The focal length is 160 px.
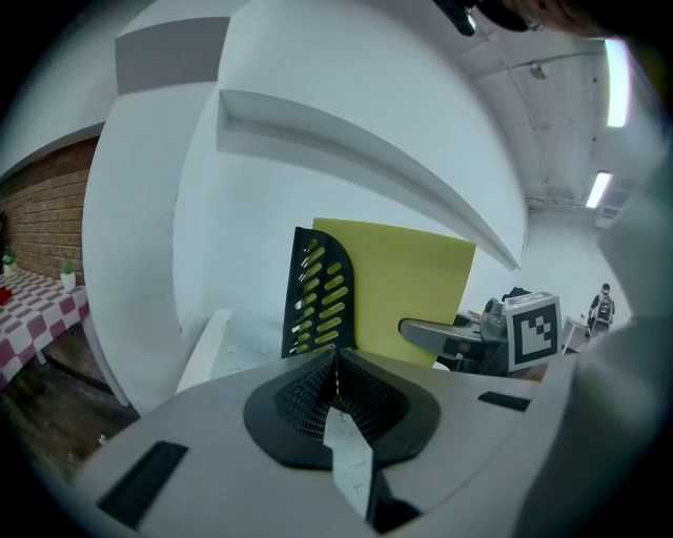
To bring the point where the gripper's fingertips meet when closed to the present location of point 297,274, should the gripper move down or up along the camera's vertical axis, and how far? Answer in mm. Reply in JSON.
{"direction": "up", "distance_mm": 45}

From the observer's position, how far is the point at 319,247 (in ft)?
0.756

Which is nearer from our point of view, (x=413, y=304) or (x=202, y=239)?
(x=413, y=304)

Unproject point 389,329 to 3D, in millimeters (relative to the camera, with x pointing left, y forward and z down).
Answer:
(-71, 200, 80)

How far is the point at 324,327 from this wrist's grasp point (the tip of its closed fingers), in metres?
0.140

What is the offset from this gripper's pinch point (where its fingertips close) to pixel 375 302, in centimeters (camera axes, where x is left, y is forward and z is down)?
(-4.5, 9.8, -1.0)

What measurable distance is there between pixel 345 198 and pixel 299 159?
24.5 cm

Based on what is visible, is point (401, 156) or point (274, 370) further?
point (401, 156)

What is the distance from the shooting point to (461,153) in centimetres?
70.7

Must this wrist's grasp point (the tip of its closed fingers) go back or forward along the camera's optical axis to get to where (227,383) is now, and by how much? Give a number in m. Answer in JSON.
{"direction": "back", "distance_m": 0.054}

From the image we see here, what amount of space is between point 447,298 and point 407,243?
0.278 feet

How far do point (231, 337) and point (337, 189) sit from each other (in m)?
0.651

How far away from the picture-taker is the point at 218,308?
516 mm

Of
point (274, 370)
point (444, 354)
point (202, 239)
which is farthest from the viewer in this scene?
point (202, 239)

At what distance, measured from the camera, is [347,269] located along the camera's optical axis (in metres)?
0.217

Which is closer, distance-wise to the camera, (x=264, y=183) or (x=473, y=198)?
(x=264, y=183)

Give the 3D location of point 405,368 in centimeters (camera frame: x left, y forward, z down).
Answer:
(-3.7, 7.4, 5.3)

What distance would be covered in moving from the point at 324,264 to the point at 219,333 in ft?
1.316

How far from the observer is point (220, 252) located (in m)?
0.490

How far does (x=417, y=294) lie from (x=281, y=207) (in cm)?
54.4

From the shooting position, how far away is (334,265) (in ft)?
0.735

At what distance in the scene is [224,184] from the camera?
0.449 m

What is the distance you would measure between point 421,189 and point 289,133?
0.749m

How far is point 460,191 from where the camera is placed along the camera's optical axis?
2.446 feet

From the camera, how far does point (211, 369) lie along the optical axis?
0.843 feet

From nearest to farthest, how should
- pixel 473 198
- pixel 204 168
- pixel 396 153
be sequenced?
pixel 204 168 < pixel 396 153 < pixel 473 198

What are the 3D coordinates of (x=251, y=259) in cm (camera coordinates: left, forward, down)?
(31.2, 54.1, -4.0)
